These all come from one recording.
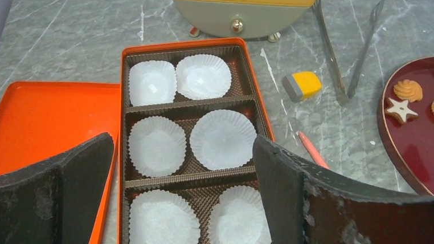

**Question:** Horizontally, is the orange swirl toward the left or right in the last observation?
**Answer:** right

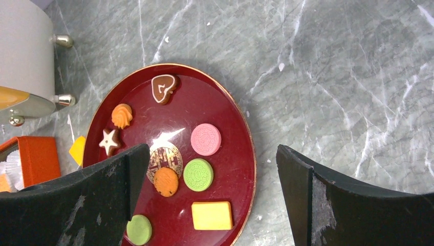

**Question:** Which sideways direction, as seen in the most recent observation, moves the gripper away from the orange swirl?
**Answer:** right

